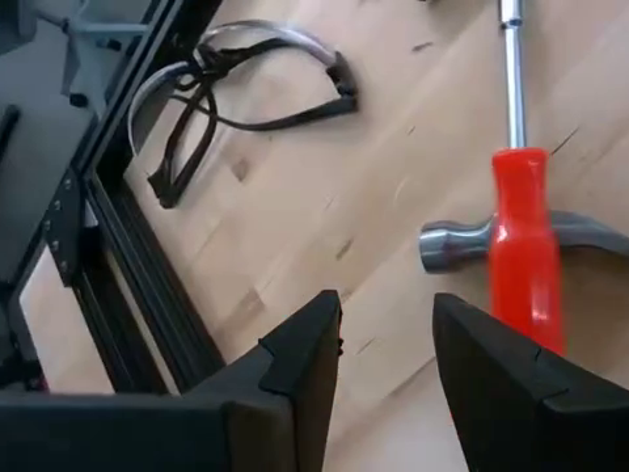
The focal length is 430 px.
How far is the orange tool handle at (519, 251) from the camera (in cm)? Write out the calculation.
True size ≈ 1.9 cm
Edge pixels: (490, 253), (558, 250)
Size in the image = sqrt((558 - 490)^2 + (253 - 250)^2) = 68 px
Distance = focal length * true size / size in the image = 430 * 1.9 / 68 = 12.0 cm
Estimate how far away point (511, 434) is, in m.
0.066
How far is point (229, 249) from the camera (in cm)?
23.9
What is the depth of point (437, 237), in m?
0.151
